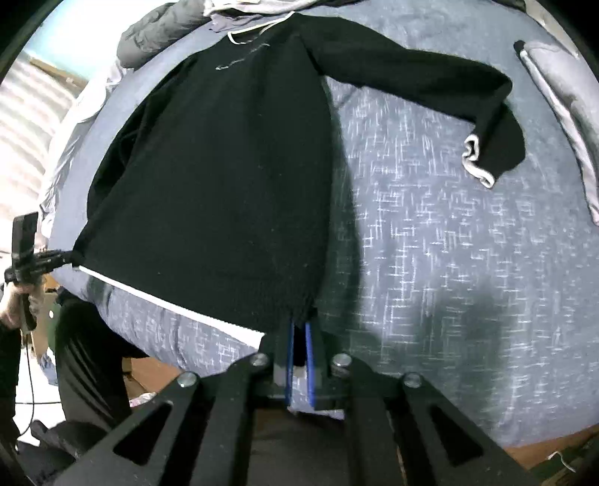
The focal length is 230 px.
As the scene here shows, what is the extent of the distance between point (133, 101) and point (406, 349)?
91.7 cm

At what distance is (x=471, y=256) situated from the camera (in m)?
0.144

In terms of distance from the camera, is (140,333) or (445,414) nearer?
(445,414)

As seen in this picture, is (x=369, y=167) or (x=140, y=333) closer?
(x=369, y=167)

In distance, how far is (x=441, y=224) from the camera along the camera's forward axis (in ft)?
0.520

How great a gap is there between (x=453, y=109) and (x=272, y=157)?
0.212 m

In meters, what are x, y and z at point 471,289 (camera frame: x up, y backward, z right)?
(-0.025, -0.139, 0.133)

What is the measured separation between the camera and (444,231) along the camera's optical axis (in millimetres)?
156

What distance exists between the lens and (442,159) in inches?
6.64

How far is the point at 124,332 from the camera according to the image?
26.7 cm

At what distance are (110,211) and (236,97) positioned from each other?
25.0 cm

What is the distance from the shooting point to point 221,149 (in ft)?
0.743

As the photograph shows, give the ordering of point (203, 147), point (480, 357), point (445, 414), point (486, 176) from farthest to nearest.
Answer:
point (203, 147)
point (486, 176)
point (480, 357)
point (445, 414)

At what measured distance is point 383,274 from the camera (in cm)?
16.8

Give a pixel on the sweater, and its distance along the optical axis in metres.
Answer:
(217, 179), 0.213 metres

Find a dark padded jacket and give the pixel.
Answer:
(157, 33)

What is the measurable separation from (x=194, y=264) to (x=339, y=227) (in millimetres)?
126

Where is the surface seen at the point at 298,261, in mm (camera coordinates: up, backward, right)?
(-3, -153, 0)

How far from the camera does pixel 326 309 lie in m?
0.176
